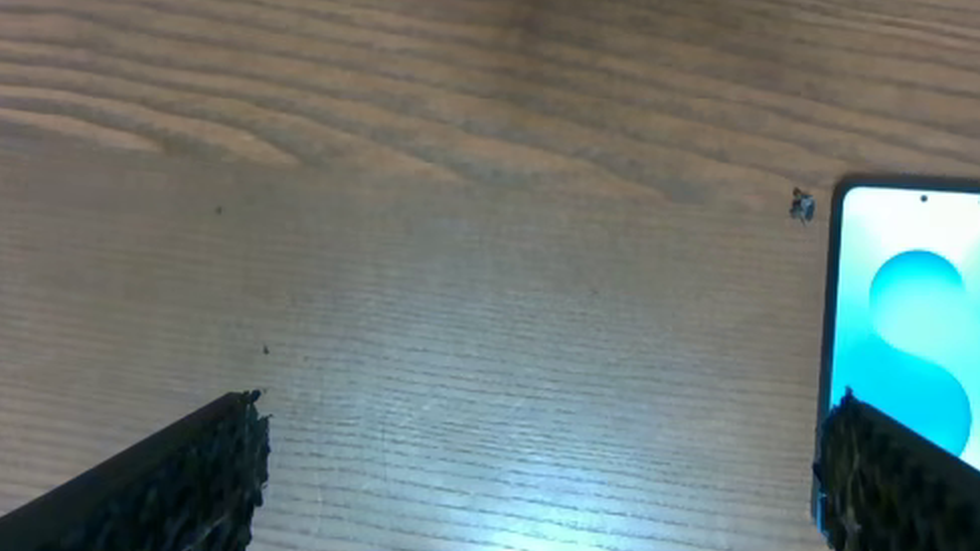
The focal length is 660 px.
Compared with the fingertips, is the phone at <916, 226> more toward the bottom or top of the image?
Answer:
Top.
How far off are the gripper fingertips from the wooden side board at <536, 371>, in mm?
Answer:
197 mm.
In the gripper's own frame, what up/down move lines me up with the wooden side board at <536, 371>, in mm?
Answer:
121 mm down.
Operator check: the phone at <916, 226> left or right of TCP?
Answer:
Right.
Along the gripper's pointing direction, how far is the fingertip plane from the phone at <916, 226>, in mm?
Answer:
180 mm.
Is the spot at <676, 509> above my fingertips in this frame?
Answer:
No.
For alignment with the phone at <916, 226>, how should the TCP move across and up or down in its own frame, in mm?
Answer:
161 mm right, 61 mm down.
